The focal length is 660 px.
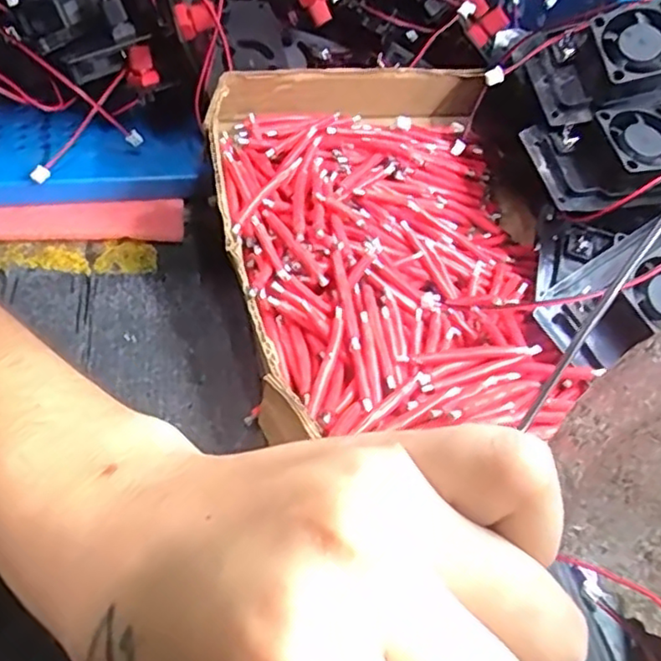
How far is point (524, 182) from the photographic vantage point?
15.61 inches

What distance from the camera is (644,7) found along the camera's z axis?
32.4 cm

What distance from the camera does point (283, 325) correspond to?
299 mm

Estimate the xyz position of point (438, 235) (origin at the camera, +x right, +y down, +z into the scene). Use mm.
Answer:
(57, -50, 346)

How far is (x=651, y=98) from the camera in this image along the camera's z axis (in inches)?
12.94

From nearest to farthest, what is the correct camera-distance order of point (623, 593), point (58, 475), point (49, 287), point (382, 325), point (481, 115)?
1. point (58, 475)
2. point (623, 593)
3. point (382, 325)
4. point (49, 287)
5. point (481, 115)

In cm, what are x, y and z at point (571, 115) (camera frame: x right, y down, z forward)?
(12.3, -11.0, 33.2)

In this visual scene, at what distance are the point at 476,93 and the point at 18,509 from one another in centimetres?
33.9

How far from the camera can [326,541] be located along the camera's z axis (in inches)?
4.91

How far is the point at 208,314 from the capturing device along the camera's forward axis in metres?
0.344

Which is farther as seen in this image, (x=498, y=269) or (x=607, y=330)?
(x=498, y=269)

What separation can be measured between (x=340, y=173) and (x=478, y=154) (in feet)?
0.325

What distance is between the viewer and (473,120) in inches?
15.99

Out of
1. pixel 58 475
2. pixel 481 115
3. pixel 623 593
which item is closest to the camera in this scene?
pixel 58 475

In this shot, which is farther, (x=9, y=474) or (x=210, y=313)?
(x=210, y=313)

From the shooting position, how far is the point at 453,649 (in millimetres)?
124

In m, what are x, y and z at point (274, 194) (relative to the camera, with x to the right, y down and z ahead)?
(-0.029, -0.071, 0.339)

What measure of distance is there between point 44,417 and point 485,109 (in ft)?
1.015

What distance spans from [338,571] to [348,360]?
17.5 cm

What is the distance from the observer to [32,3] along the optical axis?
0.399m

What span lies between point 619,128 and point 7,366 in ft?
0.953

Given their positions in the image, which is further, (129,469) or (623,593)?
(623,593)

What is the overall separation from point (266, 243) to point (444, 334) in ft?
0.313
